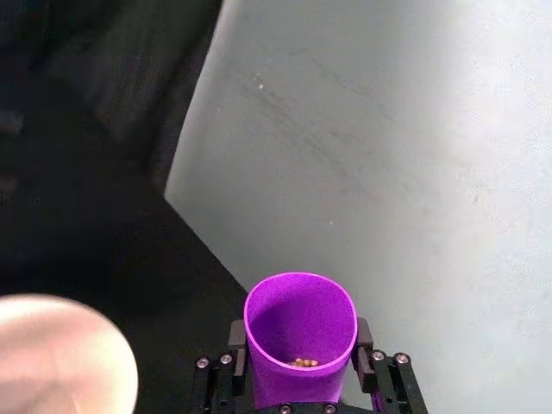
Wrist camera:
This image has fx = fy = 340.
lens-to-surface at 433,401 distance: 64cm
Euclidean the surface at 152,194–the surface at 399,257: 46cm
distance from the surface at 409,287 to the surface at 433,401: 22cm
